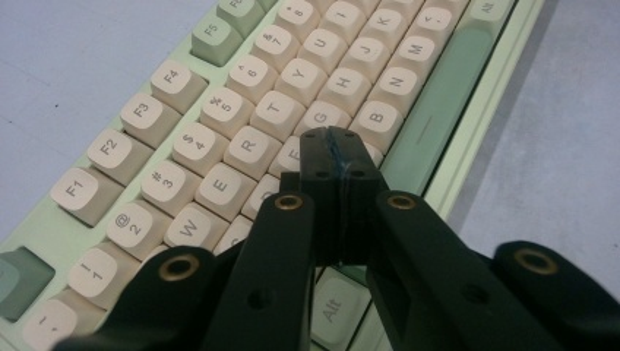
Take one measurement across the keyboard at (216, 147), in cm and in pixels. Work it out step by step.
Real size ≈ 21.6 cm
Opposite edges: (32, 209), (522, 46)
Apparent size = √((522 - 32)² + (209 - 46)²) = 516 px
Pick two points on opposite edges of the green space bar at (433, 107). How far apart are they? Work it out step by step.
Real size ≈ 1.7 cm
Opposite edges: (419, 100), (458, 119)
Apparent size = √((458 - 419)² + (119 - 100)²) = 43 px
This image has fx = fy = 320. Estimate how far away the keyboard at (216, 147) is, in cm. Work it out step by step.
Distance from the camera = focal length · real size / apparent size = 320 · 21.6 / 516 = 13.4 cm
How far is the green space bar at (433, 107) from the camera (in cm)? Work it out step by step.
Distance from the camera = focal length · real size / apparent size = 320 · 1.7 / 43 = 12.7 cm
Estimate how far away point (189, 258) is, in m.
0.06
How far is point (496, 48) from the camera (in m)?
0.14
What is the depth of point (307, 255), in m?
0.06
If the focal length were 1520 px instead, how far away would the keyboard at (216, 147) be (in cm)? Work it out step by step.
Distance from the camera = focal length · real size / apparent size = 1520 · 21.6 / 516 = 63.6 cm
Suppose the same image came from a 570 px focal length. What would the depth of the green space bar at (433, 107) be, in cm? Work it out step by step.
Distance from the camera = focal length · real size / apparent size = 570 · 1.7 / 43 = 22.5 cm
